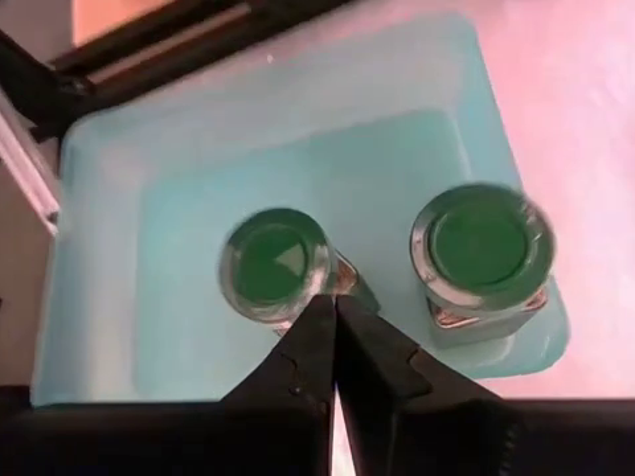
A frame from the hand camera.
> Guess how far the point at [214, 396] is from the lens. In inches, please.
10 inches
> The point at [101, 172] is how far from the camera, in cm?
32 centimeters
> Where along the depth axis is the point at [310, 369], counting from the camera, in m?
0.07 meters
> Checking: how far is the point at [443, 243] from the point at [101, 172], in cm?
28 centimeters
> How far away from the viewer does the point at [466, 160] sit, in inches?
11 inches
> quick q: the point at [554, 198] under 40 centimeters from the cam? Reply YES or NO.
YES
